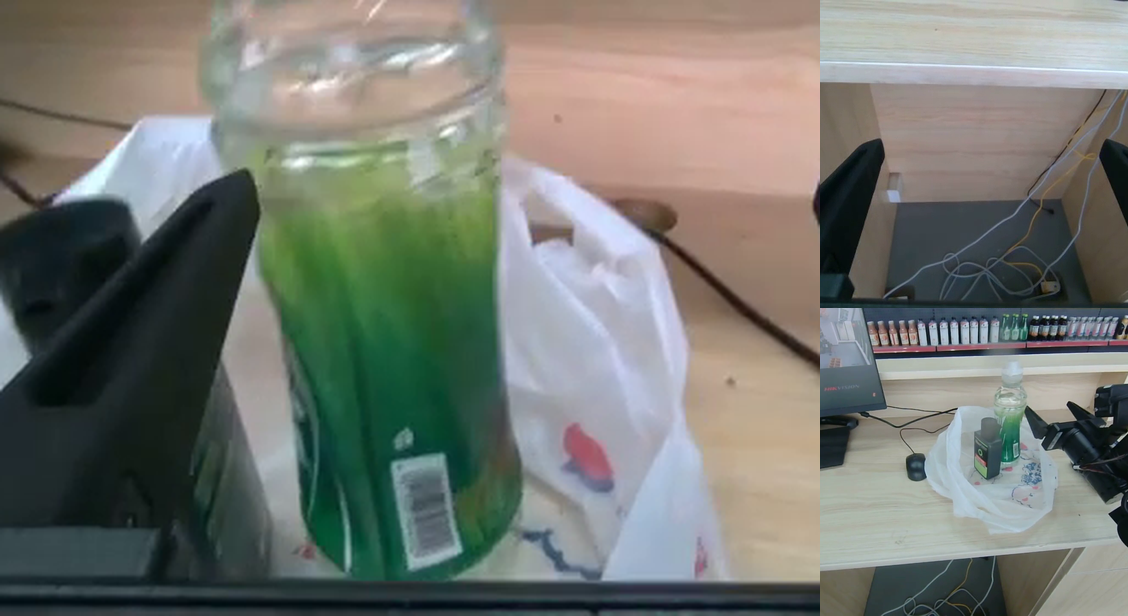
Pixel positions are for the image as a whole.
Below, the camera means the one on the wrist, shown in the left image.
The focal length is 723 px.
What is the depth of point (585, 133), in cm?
48.2
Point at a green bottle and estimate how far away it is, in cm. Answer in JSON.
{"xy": [366, 265], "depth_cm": 17.2}
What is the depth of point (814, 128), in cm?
44.3
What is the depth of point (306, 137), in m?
0.160
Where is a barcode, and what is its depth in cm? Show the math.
Location: (423, 506)
Endpoints: (399, 516), (454, 506)
Apparent span = √((454 - 399)² + (516 - 506)²) = 56 px
Physical span ≈ 1.6 cm
Depth = focal length · physical span / apparent span = 723 · 1.6 / 56 = 20.7 cm
